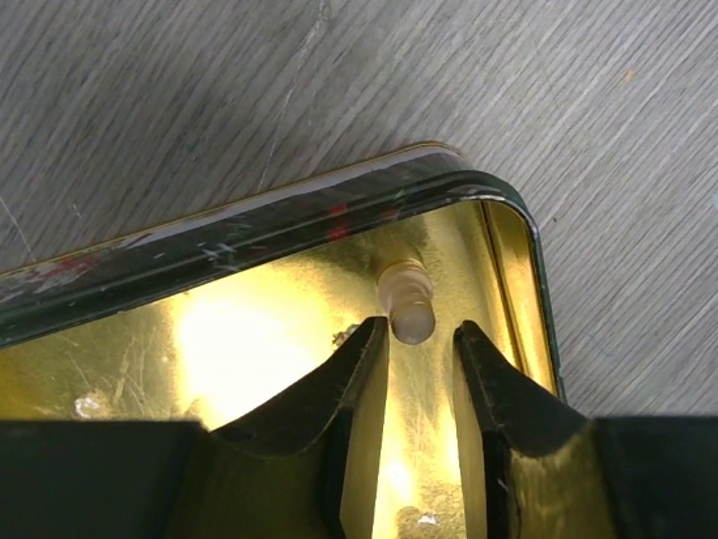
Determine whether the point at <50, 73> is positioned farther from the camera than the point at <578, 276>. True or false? False.
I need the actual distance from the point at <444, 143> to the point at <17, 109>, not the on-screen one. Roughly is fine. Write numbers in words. Eleven centimetres.
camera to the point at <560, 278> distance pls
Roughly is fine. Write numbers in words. Seventeen centimetres.
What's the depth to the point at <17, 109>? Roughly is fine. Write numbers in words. Fifteen centimetres.
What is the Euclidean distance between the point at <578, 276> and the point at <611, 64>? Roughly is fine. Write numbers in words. Six centimetres.
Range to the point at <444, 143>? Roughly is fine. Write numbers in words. Sixteen centimetres.
